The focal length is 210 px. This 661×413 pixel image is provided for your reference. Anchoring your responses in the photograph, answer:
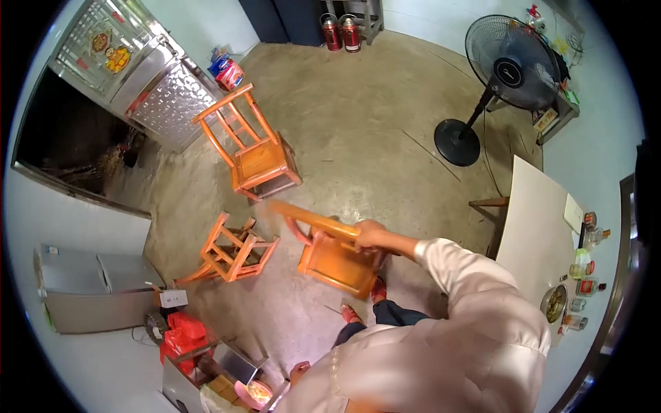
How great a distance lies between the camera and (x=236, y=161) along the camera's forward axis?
1.272m

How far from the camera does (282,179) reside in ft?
4.981

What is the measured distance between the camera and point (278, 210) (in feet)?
2.147

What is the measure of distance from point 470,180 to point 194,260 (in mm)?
2250

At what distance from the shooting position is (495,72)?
53.6cm

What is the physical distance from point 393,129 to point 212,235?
1406 millimetres

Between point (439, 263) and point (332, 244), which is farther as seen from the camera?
point (332, 244)

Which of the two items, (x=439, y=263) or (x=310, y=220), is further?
(x=310, y=220)

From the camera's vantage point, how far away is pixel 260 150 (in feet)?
4.081

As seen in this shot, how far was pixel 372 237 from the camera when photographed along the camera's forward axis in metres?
0.519

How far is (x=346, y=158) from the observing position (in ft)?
4.660

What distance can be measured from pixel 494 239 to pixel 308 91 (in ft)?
5.848

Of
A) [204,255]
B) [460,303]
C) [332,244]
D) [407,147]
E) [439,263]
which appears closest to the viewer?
[460,303]

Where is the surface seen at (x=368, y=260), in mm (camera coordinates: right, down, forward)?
(174, 292, 894)

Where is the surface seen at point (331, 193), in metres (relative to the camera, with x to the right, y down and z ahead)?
(0.014, -0.004, 1.399)

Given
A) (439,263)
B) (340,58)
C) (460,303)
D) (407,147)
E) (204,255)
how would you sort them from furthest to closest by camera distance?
(340,58), (407,147), (204,255), (439,263), (460,303)

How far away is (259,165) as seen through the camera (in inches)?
47.57

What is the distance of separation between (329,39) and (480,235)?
216.2 cm

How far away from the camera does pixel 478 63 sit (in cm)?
59.9

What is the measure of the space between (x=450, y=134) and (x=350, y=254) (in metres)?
1.129

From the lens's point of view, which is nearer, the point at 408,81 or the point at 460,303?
the point at 460,303

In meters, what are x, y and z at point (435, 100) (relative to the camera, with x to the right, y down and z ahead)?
(0.833, -0.730, 1.392)

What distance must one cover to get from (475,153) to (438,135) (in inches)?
13.31
